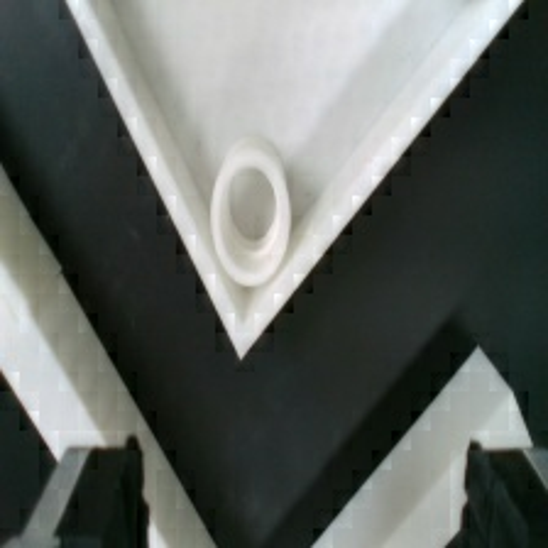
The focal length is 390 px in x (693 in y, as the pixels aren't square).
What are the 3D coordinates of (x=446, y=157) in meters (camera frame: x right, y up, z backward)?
(0.080, 0.030, -0.184)

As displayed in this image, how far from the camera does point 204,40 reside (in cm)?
17.1

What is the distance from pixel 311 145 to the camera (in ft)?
0.590

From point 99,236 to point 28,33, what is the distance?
5.7 cm

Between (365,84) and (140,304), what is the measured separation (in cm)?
12.2

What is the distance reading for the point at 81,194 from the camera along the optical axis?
0.594 ft

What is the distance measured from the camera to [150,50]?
0.170 meters

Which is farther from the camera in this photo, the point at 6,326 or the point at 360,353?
the point at 360,353

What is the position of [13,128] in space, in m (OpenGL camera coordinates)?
(-0.120, 0.036, -0.175)

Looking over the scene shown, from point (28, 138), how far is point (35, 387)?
64mm

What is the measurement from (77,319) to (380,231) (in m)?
0.146

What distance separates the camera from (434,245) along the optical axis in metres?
0.190

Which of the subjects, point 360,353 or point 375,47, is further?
point 360,353

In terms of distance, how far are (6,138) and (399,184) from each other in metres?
0.182

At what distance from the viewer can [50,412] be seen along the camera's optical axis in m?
0.167

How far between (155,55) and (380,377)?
13.9 cm

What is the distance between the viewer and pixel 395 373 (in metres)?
0.199

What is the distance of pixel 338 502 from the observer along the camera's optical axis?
0.210 metres

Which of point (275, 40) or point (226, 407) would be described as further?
point (226, 407)

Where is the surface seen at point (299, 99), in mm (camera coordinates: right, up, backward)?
(10, 44, -176)

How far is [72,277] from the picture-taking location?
187 mm
